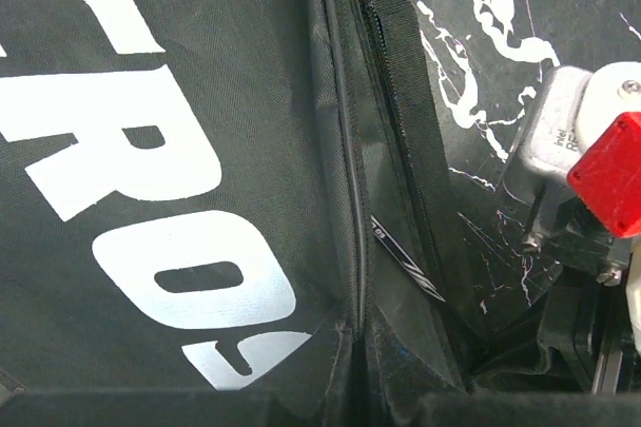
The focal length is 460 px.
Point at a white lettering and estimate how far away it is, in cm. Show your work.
Location: (82, 104)
Edges: (91, 73), (98, 201)
Size in pixels = √((98 - 91)² + (201 - 73)²) = 128 px
Real size ≈ 4.6 cm
Depth = focal length × real size / size in pixels = 460 × 4.6 / 128 = 16.5 cm
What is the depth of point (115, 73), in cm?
16.4
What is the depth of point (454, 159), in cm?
22.8
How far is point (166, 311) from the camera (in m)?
0.194
